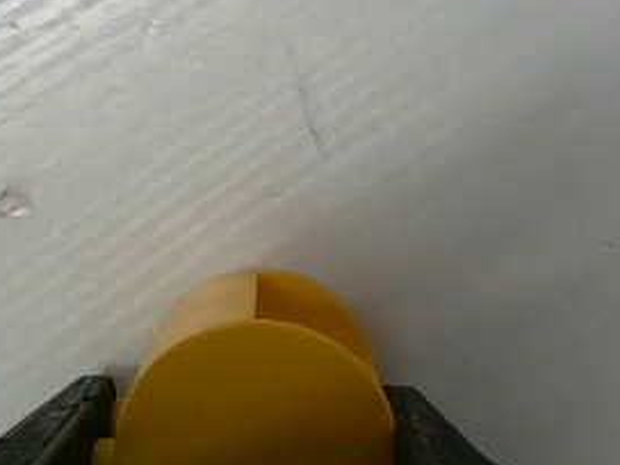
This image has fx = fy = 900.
What depth would a depth sensor at the camera report for pixel x=413, y=365?
(1) 8.1 cm
(2) 29.3 cm
(3) 15.5 cm
(4) 55.6 cm
3
Straight-line distance, pixel x=352, y=345 to pixel x=105, y=258?
(1) 9.1 cm
(2) 19.1 cm
(3) 4.3 cm
(4) 2.1 cm
3
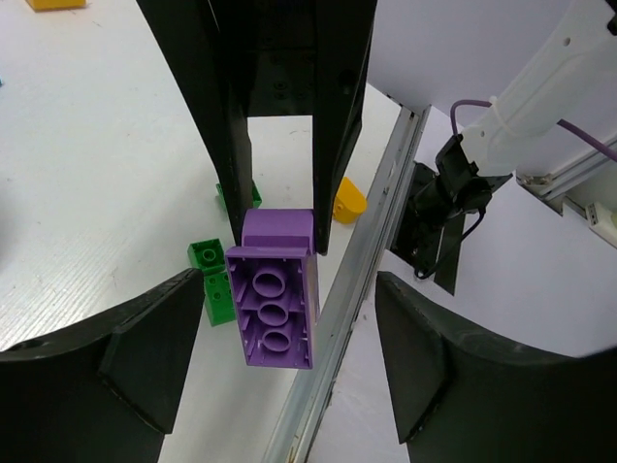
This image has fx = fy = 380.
What depth would a depth sensor at the camera report for pixel x=29, y=162?
(1) 21.3 cm
(2) 37.4 cm
2
Straight-line distance, pixel x=29, y=162 to pixel x=92, y=142?
(1) 3.4 cm
(2) 6.5 cm
(3) 12.6 cm
(4) 24.3 cm
2
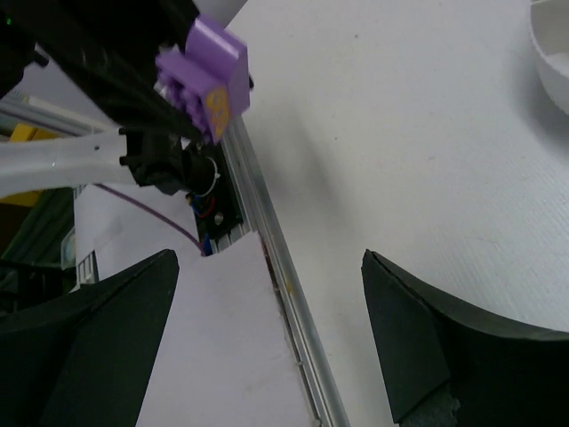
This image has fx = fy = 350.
What depth would a depth sensor at the camera report for pixel x=391, y=191?
(1) 37.5 cm
(2) 53.0 cm
1
Straight-line distance, pixel x=281, y=82 to pixel x=18, y=408?
(1) 18.1 cm
(2) 51.3 cm
(3) 30.5 cm
(4) 10.7 cm
2
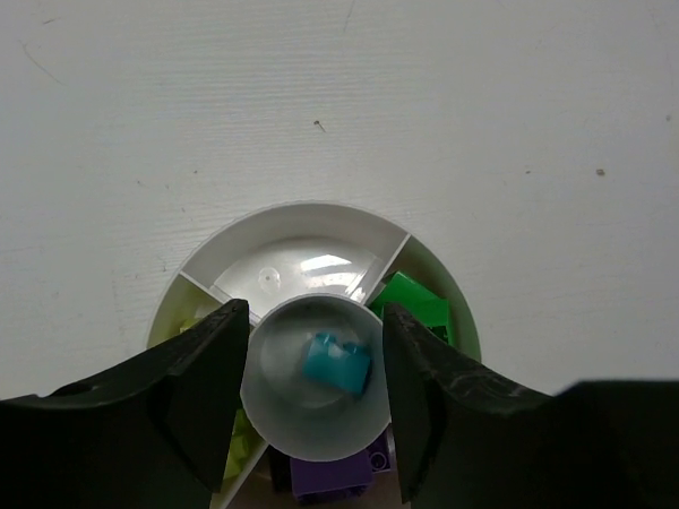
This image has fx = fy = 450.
What depth would a depth sensor at the camera report for pixel x=162, y=214?
(1) 49.9 cm
(2) 28.6 cm
(3) 16.4 cm
(4) 87.2 cm
2
Straight-line distance, pixel x=216, y=301 to pixel x=162, y=214?
(1) 38.7 cm
(2) 11.5 cm
(3) 70.9 cm
(4) 21.1 cm
2
